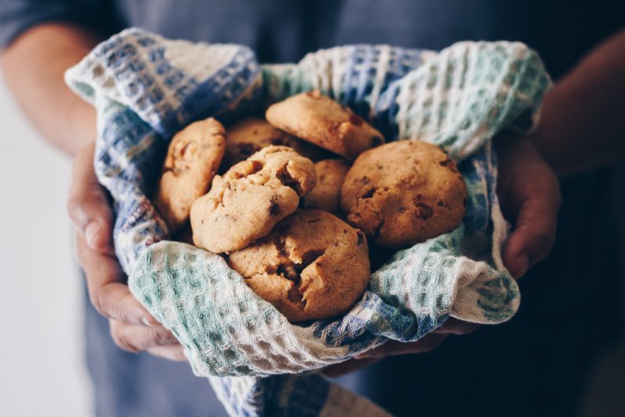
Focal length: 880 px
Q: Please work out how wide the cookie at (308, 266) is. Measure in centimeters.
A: 6.3 cm
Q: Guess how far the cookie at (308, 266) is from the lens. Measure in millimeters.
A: 411 mm
